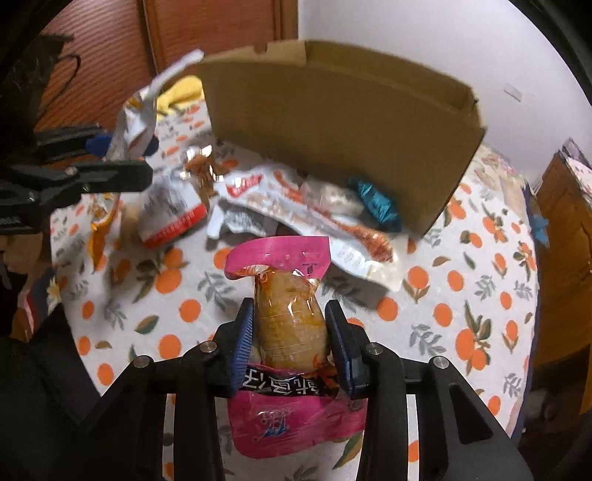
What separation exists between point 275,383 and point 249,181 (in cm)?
17.0

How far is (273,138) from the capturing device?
0.752ft

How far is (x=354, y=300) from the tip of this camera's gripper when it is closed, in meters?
0.058

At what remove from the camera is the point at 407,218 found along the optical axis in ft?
0.629

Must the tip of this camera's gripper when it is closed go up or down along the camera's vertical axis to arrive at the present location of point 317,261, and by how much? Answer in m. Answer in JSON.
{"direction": "up", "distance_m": 0.028}

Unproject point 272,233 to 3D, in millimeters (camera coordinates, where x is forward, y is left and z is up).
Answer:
(179, 14, 9)

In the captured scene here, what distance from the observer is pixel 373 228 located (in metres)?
0.188

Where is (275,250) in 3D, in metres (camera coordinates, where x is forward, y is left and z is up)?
(0.114, 0.007, -0.003)

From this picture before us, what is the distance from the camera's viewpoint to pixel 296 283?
4.10 inches

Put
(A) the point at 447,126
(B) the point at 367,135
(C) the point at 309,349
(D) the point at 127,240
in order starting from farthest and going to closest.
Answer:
(D) the point at 127,240 → (B) the point at 367,135 → (A) the point at 447,126 → (C) the point at 309,349

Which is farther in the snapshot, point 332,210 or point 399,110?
point 332,210

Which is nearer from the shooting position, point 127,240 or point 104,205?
point 104,205

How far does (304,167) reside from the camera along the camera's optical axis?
236 mm

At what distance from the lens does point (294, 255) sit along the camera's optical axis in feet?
0.375

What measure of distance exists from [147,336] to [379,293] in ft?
0.613

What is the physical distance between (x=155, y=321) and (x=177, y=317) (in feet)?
0.071

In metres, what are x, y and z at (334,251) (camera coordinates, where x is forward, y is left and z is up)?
(0.160, -0.032, -0.004)

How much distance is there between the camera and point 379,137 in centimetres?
15.2

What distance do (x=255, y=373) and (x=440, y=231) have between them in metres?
0.215

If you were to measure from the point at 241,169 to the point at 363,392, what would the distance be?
0.809 ft

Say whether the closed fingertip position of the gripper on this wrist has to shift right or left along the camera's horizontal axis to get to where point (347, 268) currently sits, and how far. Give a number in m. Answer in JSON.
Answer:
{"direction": "right", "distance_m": 0.039}

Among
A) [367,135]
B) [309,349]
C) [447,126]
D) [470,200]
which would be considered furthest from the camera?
[470,200]

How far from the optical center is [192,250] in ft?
0.619

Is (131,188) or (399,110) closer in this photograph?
(131,188)

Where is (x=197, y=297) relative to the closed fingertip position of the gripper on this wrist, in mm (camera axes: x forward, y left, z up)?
(36, 73, -4)

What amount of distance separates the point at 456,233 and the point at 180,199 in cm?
27.6

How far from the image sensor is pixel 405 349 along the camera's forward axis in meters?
0.139
